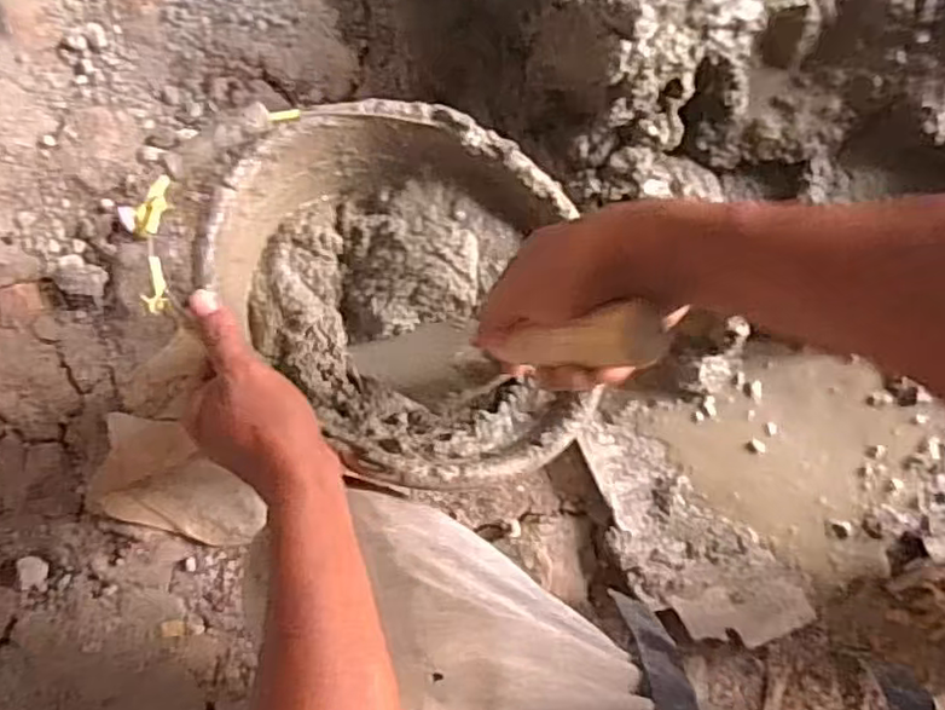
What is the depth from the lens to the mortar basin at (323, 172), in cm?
54.2
